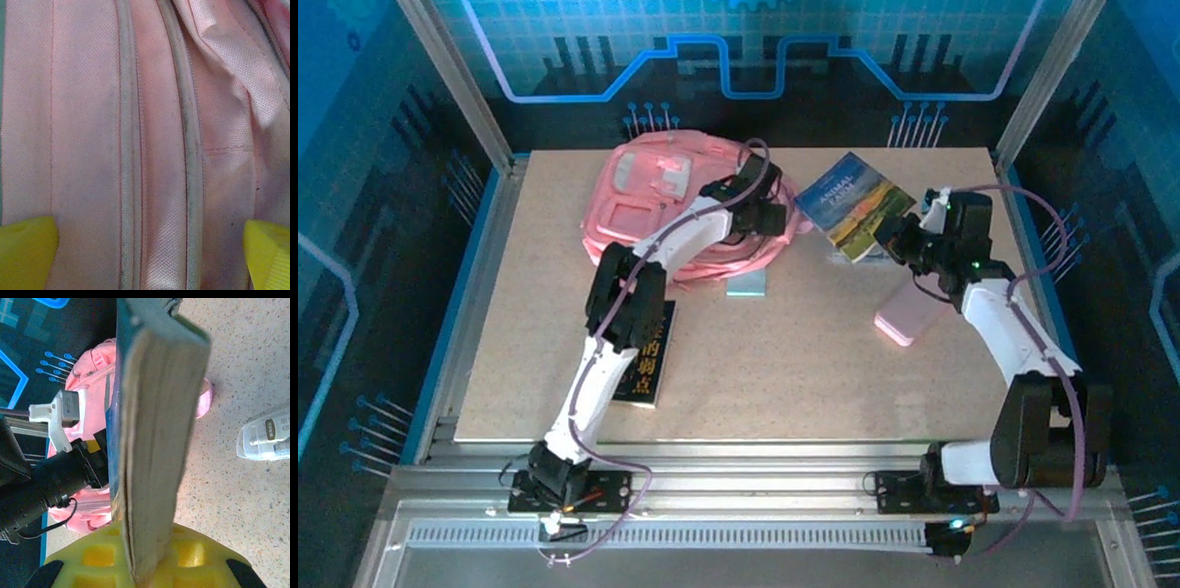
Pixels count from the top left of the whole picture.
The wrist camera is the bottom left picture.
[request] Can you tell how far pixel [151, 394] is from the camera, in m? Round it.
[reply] 0.05m
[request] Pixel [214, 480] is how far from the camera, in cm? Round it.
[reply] 30cm
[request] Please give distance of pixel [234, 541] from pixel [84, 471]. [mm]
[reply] 192mm
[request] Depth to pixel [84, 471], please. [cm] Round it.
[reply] 29cm
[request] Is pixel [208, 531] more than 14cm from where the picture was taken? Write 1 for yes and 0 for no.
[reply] 1
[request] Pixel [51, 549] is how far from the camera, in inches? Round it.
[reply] 27in
